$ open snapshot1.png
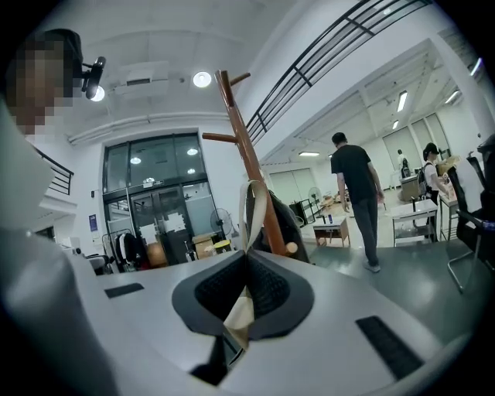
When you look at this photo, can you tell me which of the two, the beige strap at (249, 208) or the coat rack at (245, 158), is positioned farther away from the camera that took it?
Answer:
The beige strap is further.
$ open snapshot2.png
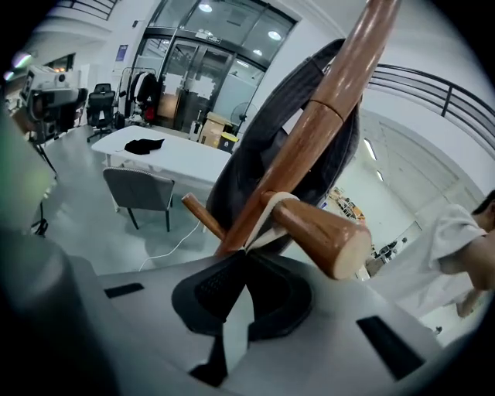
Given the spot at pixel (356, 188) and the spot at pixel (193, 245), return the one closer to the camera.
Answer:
the spot at pixel (193, 245)
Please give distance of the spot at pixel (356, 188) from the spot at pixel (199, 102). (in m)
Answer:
The distance is about 8.1 m.
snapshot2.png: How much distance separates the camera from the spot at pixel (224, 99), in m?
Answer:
About 2.7 m.
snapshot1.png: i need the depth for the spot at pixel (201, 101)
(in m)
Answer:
That's 3.5 m.
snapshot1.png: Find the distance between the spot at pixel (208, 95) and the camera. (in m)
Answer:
Looks like 3.4 m.
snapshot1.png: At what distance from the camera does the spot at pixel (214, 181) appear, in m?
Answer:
About 3.7 m from the camera.
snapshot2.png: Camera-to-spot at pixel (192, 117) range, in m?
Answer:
Looks like 2.8 m.
